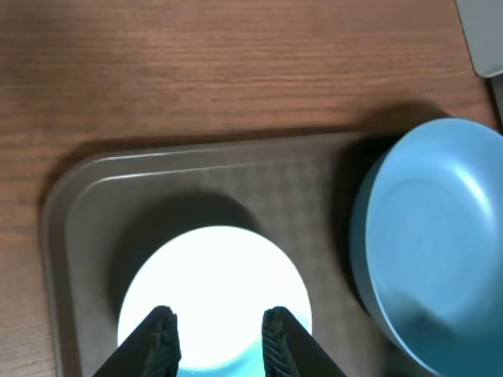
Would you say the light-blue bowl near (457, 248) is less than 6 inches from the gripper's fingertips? No
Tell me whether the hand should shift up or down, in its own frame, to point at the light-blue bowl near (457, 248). Down
